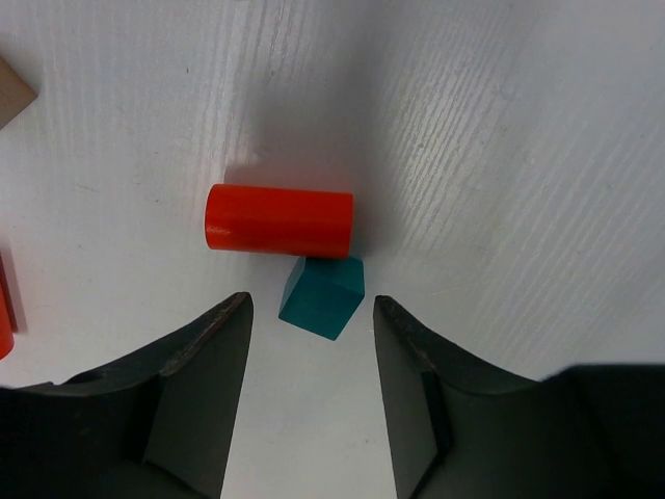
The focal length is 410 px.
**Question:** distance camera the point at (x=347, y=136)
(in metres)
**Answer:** about 0.143 metres

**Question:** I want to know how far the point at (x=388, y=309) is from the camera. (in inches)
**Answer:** about 4.9 inches

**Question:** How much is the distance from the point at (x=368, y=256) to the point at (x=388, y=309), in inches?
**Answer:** about 1.8 inches

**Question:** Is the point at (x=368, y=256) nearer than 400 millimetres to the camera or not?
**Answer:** yes

